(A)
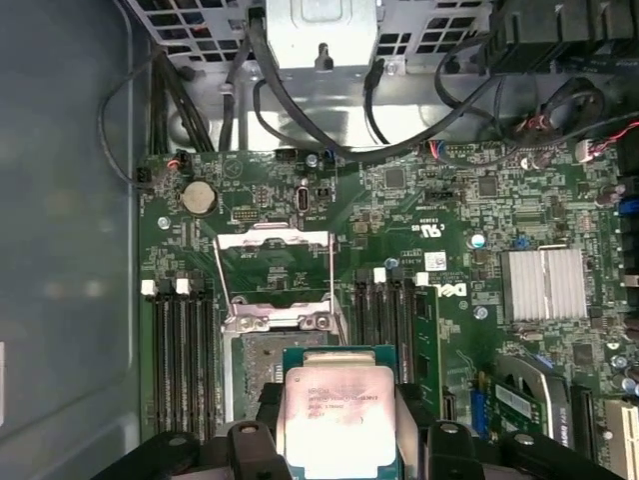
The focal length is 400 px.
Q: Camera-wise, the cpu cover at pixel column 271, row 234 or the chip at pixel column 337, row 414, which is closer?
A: the chip
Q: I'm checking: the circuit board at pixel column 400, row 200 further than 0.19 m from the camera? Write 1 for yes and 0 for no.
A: 1
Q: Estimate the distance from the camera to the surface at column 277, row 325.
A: roughly 0.238 m
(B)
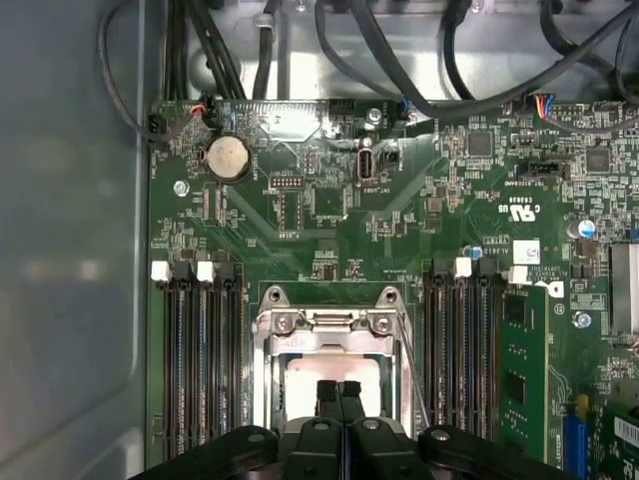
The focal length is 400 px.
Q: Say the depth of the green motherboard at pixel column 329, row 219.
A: roughly 0.193 m
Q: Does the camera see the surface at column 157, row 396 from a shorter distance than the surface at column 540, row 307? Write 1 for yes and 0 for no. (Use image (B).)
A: 0
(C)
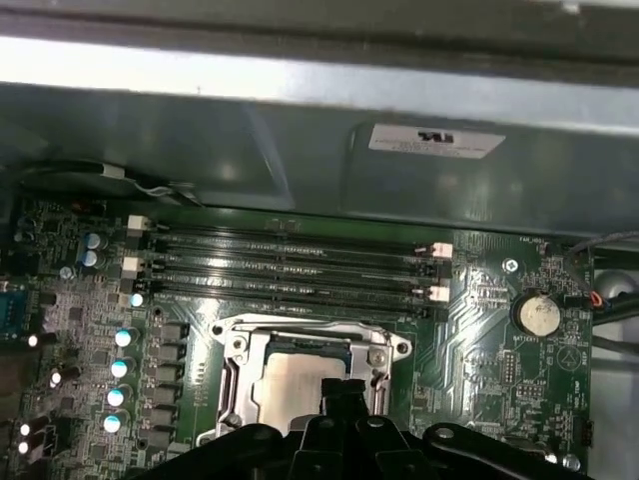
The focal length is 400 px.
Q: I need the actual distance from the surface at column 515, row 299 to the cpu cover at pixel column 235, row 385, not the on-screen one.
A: roughly 0.148 m
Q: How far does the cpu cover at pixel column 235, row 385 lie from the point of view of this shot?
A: roughly 0.194 m
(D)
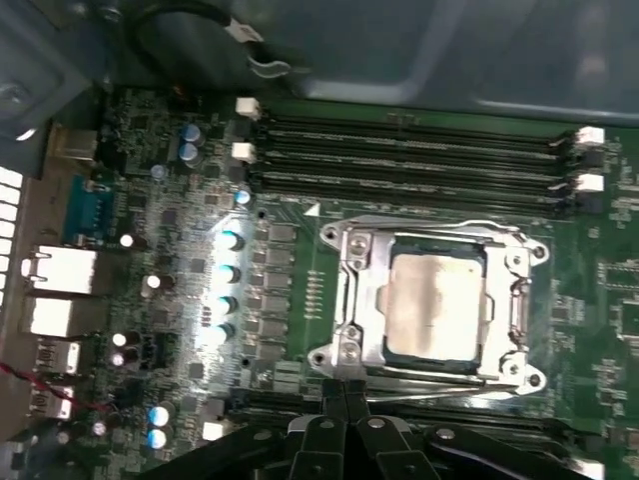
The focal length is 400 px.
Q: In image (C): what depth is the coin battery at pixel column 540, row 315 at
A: roughly 0.194 m
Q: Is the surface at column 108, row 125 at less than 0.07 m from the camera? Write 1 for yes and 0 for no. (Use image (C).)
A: 0
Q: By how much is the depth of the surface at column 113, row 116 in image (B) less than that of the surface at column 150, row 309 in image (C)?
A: 0.037 m
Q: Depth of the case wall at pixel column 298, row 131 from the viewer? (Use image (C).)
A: roughly 0.098 m
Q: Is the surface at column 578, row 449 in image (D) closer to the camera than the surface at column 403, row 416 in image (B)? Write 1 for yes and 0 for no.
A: 1
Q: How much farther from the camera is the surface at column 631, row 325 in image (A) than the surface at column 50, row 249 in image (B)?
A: 0.112 m
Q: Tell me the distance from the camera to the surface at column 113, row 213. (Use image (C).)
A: roughly 0.208 m
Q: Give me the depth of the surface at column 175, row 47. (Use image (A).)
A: roughly 0.243 m
